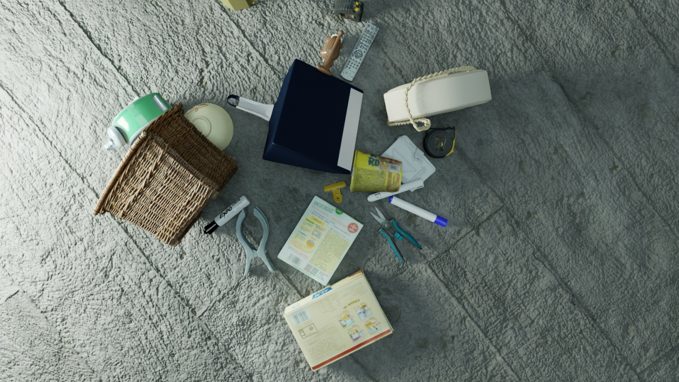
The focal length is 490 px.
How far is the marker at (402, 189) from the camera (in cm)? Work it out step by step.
Opposite edges: (367, 199), (423, 183)
Physical size parallel to the image plane ≈ 13.3 cm
Apparent size = √((423 - 367)² + (199 - 183)²) = 58 px
Depth = focal length × physical size / apparent size = 490 × 13.3 / 58 = 112.4 cm
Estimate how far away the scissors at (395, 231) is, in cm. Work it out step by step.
Opposite edges: (370, 212), (421, 248)
Physical size parallel to the image plane ≈ 14.7 cm
Apparent size = √((421 - 370)² + (248 - 212)²) = 62 px
Depth = focal length × physical size / apparent size = 490 × 14.7 / 62 = 116.2 cm
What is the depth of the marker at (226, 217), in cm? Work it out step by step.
Opposite edges: (204, 233), (247, 198)
Physical size parallel to the image plane ≈ 12.8 cm
Apparent size = √((247 - 204)² + (233 - 198)²) = 55 px
Depth = focal length × physical size / apparent size = 490 × 12.8 / 55 = 114.0 cm
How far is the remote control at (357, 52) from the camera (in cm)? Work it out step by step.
Opposite edges: (373, 25), (345, 79)
Physical size parallel to the image plane ≈ 13.8 cm
Apparent size = √((373 - 345)² + (79 - 25)²) = 61 px
Depth = focal length × physical size / apparent size = 490 × 13.8 / 61 = 110.9 cm
